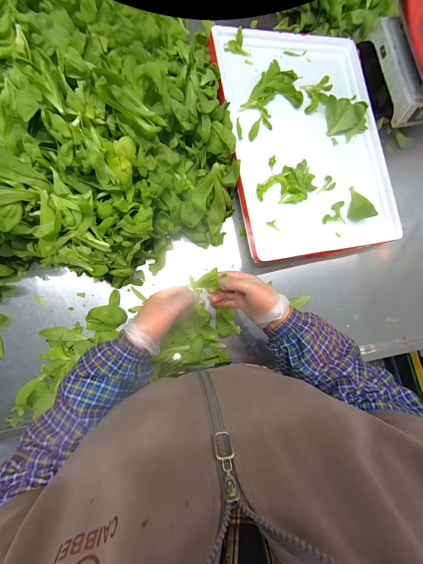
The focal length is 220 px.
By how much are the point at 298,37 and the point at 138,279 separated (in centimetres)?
71.5

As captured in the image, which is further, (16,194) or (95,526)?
(16,194)

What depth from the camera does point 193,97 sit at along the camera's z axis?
16.50 inches

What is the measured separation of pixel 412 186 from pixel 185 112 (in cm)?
176.2

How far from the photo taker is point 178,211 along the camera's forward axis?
0.426m

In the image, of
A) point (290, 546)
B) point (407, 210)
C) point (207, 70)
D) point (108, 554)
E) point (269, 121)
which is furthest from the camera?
point (407, 210)

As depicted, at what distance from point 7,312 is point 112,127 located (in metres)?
0.406

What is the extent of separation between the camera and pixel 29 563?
14.8 centimetres

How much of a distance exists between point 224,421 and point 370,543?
0.114 metres

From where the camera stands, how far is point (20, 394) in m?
0.418

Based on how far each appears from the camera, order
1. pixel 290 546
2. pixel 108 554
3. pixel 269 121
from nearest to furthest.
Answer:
1. pixel 290 546
2. pixel 108 554
3. pixel 269 121

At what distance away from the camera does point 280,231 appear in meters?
0.473

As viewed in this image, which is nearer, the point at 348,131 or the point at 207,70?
the point at 207,70

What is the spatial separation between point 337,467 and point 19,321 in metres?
0.556

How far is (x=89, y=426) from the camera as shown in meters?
0.269

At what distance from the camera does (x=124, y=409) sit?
0.823 feet

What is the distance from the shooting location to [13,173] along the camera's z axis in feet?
1.028

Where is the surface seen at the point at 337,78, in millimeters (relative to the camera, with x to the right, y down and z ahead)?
(324, -524, 559)

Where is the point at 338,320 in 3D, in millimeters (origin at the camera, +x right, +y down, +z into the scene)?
(299, 92, 511)

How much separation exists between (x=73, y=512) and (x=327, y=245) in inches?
21.93

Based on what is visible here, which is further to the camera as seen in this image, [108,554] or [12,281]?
[12,281]

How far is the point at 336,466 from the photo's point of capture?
0.549ft

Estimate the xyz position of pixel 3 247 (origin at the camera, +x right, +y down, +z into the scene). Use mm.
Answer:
(-361, -61, 376)
